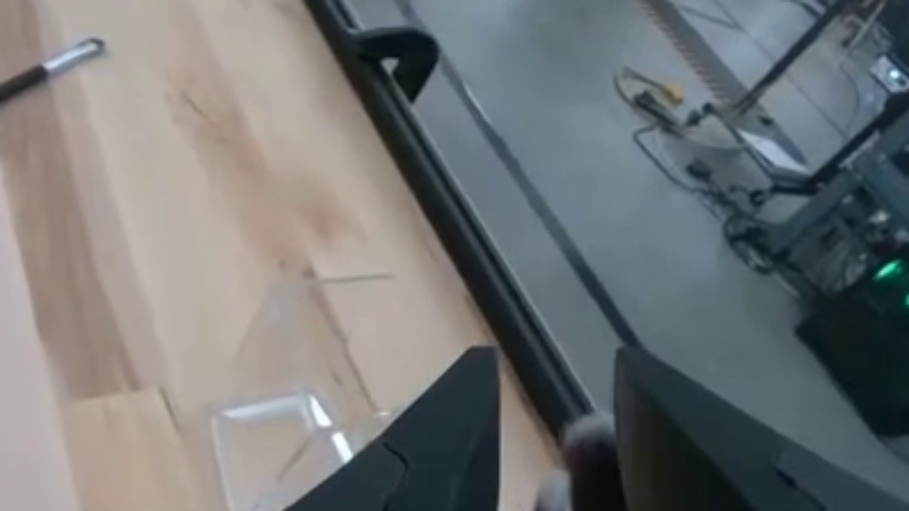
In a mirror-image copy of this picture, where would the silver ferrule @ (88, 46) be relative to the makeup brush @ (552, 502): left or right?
right
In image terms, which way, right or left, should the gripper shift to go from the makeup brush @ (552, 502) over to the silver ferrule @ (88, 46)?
left
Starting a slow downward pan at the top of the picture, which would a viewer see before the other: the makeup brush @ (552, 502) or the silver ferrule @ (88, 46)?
the silver ferrule
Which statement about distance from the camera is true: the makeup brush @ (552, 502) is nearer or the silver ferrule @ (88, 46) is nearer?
the makeup brush is nearer
